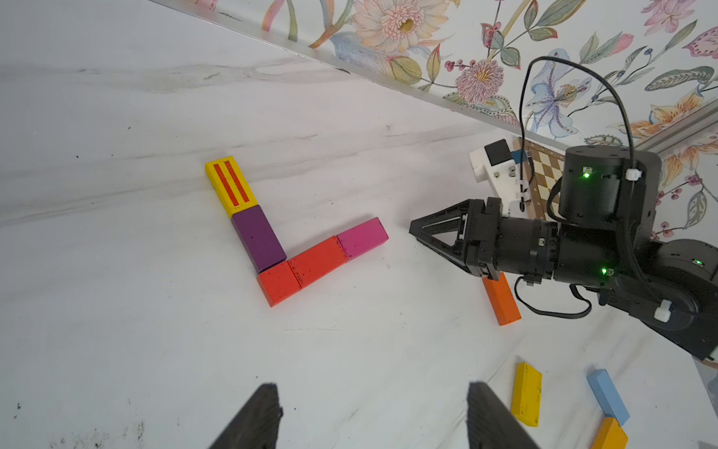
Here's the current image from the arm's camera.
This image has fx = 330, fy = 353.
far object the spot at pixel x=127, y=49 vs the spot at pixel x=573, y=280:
spot at pixel x=127, y=49
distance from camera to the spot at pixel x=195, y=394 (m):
0.28
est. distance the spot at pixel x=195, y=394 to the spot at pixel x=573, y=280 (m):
0.34
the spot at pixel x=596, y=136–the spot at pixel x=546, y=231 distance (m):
0.58
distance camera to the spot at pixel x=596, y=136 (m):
0.72
